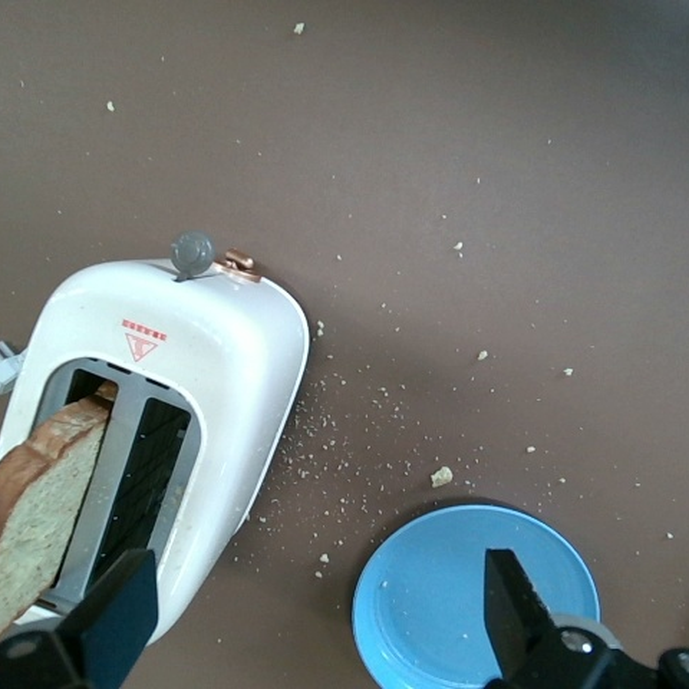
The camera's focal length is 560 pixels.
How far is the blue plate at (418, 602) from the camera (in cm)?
46.3
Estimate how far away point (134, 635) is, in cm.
13.5
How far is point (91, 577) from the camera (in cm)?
31.5
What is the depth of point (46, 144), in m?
0.43
